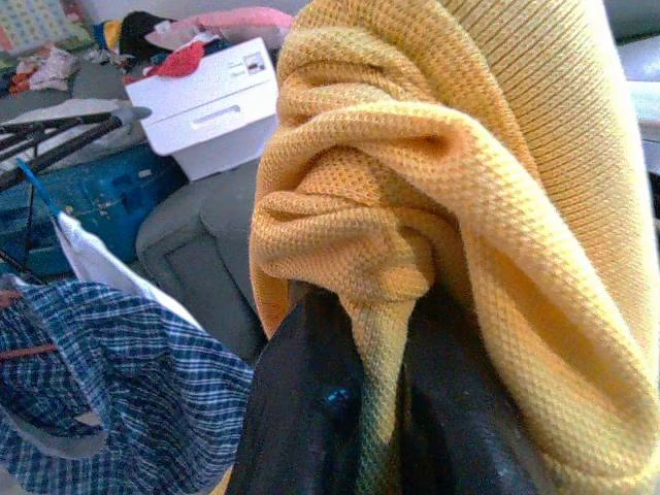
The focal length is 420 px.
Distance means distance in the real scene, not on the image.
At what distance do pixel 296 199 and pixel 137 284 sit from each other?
23.31 inches

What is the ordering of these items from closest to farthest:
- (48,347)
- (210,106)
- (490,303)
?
(490,303)
(48,347)
(210,106)

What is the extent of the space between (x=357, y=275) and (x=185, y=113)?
3.704ft

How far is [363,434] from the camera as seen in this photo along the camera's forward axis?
0.202 ft

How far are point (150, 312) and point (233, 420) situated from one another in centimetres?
19.4

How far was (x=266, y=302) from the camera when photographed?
0.092 m

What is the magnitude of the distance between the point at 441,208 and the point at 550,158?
27 millimetres

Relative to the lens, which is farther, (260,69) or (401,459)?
(260,69)

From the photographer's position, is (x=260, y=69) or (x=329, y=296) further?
(x=260, y=69)

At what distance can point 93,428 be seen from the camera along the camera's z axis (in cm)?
57.0

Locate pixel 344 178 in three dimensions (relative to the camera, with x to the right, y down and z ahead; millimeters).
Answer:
(2, -10, 63)

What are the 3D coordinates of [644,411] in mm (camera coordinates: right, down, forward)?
(47, 25, 62)

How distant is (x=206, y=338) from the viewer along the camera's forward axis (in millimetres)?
561

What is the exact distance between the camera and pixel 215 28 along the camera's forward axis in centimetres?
116.8

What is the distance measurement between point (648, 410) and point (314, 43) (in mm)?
78

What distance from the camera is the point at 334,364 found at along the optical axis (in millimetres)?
58

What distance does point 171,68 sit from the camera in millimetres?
1057

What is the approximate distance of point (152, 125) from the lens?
41.39 inches

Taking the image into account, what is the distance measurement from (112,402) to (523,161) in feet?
2.055

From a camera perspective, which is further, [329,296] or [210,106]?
[210,106]

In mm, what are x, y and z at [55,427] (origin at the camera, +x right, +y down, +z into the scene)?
(-370, 241, 553)

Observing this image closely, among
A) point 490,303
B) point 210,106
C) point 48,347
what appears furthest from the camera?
point 210,106

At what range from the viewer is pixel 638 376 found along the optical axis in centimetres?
6.0
